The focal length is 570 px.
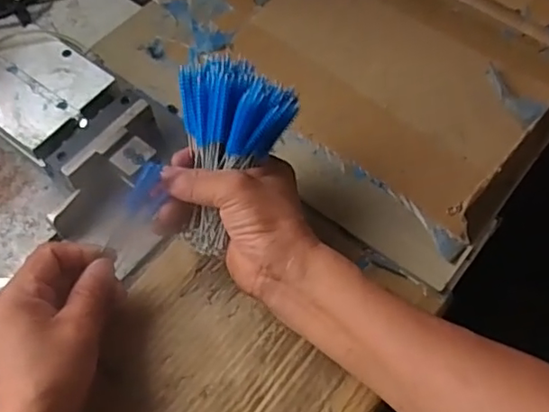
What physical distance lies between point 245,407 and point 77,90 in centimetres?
30.1

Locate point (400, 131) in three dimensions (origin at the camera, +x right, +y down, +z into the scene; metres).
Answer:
(0.114, -0.067, 0.524)

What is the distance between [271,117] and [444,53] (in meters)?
0.260

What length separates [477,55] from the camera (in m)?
0.562

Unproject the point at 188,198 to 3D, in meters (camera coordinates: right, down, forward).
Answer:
(-0.060, -0.004, 0.407)

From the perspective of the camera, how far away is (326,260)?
376 millimetres

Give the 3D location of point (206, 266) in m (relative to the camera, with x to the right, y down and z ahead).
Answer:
(-0.055, 0.050, 0.464)

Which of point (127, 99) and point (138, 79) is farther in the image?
point (138, 79)

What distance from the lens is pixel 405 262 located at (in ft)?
1.521

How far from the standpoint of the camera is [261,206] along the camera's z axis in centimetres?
38.6

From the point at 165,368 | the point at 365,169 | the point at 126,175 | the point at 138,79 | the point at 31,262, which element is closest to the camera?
the point at 31,262

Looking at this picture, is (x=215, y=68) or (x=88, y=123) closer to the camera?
(x=215, y=68)

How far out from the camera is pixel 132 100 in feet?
1.643

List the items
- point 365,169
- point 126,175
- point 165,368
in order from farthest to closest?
point 365,169 > point 126,175 > point 165,368

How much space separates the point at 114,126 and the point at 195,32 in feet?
0.540

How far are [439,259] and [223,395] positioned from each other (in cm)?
20.2

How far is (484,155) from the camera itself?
511mm

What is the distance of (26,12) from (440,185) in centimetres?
45.6

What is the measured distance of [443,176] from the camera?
50.3 cm

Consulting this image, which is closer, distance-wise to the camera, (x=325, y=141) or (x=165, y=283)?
(x=165, y=283)

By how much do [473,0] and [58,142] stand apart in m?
0.433

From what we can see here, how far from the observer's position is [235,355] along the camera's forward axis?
42.9cm

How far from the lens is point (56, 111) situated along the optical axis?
19.34 inches
